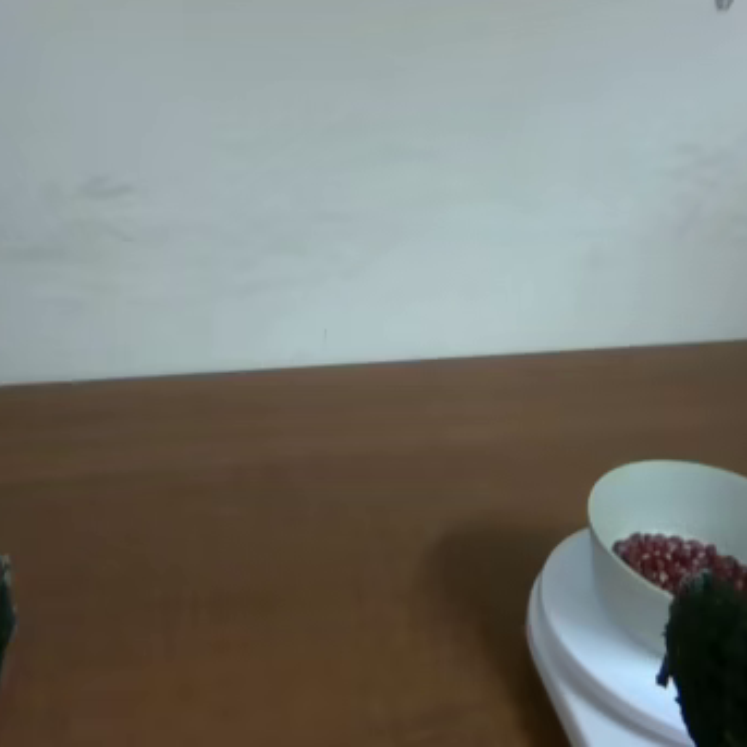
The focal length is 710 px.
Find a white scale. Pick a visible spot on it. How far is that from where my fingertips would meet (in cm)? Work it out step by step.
Where the fingertips would meet: pixel (344, 606), depth ~ 9.5 cm
White scale: pixel (619, 713), depth ~ 32.2 cm
Forward = object depth - fingertip depth = 32.2 - 9.5 = 22.7 cm
Right of the fingertips ~ 12.4 cm
Down from the fingertips ~ 13.0 cm
Straight-line distance = sqrt(forward**2 + right**2 + down**2) = sqrt(22.7**2 + 12.4**2 + 13.0**2) = 28.9 cm
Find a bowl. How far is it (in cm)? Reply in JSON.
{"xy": [671, 497], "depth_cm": 40.4}
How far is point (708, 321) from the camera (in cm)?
75.4
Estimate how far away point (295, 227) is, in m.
0.619
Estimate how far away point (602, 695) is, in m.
0.326
